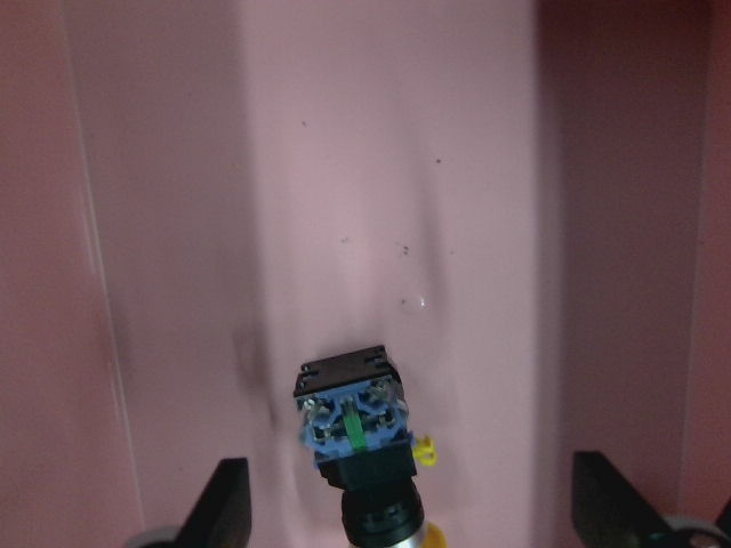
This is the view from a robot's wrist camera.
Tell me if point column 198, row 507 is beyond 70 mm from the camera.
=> Yes
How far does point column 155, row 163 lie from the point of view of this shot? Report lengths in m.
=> 0.179 m
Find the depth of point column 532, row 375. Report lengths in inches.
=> 8.0 in
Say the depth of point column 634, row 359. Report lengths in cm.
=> 20.2 cm
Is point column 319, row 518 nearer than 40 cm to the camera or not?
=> Yes
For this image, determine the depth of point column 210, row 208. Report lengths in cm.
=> 18.4 cm
